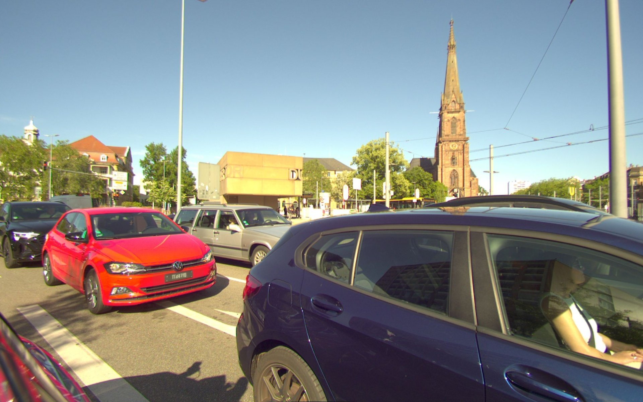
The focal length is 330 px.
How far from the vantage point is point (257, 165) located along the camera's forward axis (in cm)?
3896

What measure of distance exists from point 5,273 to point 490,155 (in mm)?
32668

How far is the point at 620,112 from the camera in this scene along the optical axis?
667 centimetres

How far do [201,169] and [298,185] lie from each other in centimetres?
2619

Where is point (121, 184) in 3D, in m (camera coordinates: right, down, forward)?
(-26.19, -2.06, 44.86)

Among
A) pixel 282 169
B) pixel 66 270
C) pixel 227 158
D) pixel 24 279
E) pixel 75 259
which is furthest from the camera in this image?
pixel 282 169

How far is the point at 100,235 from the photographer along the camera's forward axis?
5900 mm

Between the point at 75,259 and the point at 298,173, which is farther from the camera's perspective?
the point at 298,173

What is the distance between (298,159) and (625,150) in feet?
117

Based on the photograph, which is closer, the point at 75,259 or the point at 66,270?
the point at 75,259

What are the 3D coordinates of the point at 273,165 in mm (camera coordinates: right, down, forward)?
(-5092, -3966, 39784)

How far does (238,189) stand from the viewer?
3812cm

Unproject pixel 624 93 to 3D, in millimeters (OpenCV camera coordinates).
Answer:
(6190, -2078, 6719)

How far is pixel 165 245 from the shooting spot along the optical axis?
4957mm

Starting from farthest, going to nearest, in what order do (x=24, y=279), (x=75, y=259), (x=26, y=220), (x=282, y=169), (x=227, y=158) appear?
1. (x=282, y=169)
2. (x=227, y=158)
3. (x=26, y=220)
4. (x=24, y=279)
5. (x=75, y=259)

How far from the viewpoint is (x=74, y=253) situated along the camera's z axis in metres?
4.93

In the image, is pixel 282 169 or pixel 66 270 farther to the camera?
pixel 282 169

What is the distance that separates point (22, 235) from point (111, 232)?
3.89 m

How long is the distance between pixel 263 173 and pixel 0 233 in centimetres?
3138

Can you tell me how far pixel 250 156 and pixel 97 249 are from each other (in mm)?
34857

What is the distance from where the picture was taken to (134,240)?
4889mm

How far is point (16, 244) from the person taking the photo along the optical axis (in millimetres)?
7664

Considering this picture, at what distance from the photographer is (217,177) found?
15.6 m
